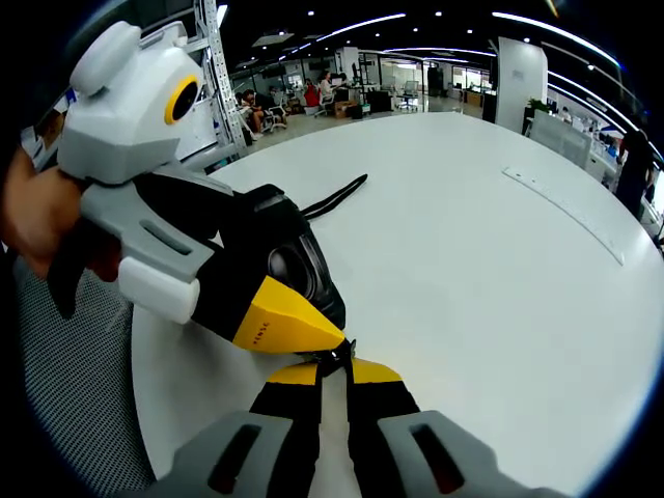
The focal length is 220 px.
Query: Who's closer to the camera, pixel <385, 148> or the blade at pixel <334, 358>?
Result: the blade at pixel <334, 358>
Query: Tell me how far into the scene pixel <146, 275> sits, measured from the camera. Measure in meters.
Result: 0.057 m
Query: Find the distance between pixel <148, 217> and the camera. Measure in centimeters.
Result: 6.6 cm
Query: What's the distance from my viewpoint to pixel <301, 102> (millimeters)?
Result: 4437 mm
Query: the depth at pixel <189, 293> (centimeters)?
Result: 6.6 cm
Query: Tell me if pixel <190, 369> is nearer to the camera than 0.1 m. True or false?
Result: false
